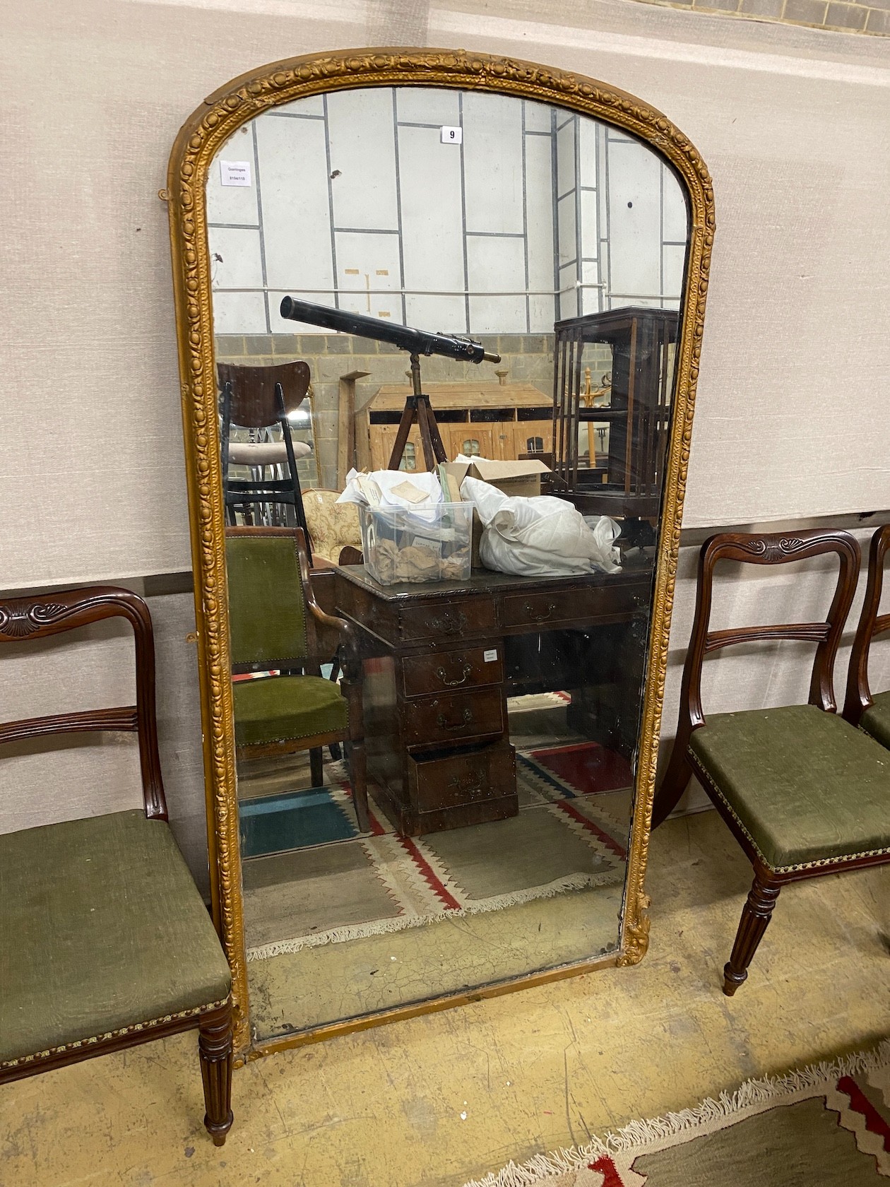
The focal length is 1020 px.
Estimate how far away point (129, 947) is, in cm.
171.1
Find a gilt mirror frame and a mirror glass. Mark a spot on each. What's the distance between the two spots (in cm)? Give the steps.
Gilt mirror frame: at (210, 475), depth ≈ 175.5 cm
Mirror glass: at (443, 635), depth ≈ 202.0 cm
Offset across the image ≈ 49.3 cm
Depth offset = 202.0 - 175.5 = 26.5 cm
Total distance = √(offset across the image² + depth offset²) = √(49.3² + 26.5²) = 56.0 cm
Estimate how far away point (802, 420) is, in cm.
233.8
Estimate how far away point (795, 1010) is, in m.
2.175
